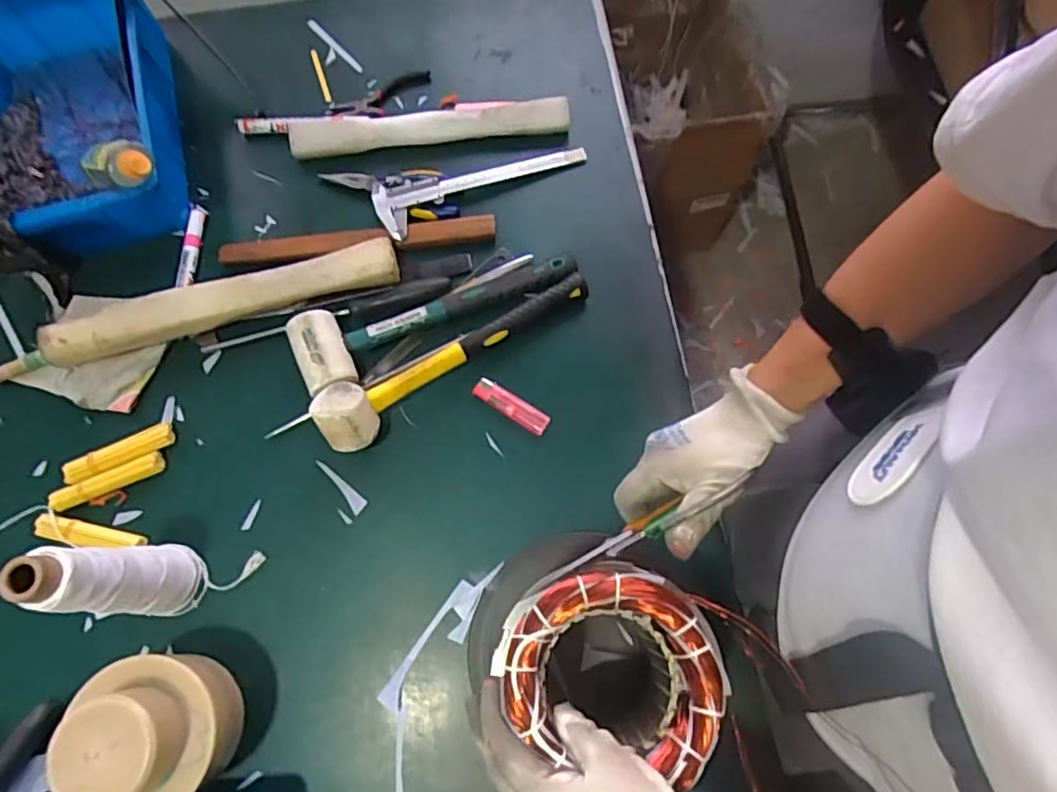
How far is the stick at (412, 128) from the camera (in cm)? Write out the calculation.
Endpoints: (288, 142), (569, 112)
Real size ≈ 30.4 cm
Size in the image = √((569 − 288)² + (142 − 112)²) = 283 px
Focal length ≈ 630 px
Distance = focal length × real size / size in the image = 630 × 30.4 / 283 = 67.7 cm
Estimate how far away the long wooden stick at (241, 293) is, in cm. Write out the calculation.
Endpoints: (37, 349), (396, 255)
Real size ≈ 36.2 cm
Size in the image = √((396 − 37)² + (349 − 255)²) = 371 px
Distance = focal length × real size / size in the image = 630 × 36.2 / 371 = 61.5 cm
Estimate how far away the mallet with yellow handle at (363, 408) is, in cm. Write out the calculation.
Endpoints: (318, 430), (588, 294)
Real size ≈ 28.0 cm
Size in the image = √((588 − 318)² + (430 − 294)²) = 302 px
Distance = focal length × real size / size in the image = 630 × 28.0 / 302 = 58.4 cm
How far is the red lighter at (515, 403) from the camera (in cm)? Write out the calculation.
Endpoints: (477, 382), (546, 428)
Real size ≈ 7.9 cm
Size in the image = √((546 − 477)² + (428 − 382)²) = 83 px
Distance = focal length × real size / size in the image = 630 × 7.9 / 83 = 60.0 cm
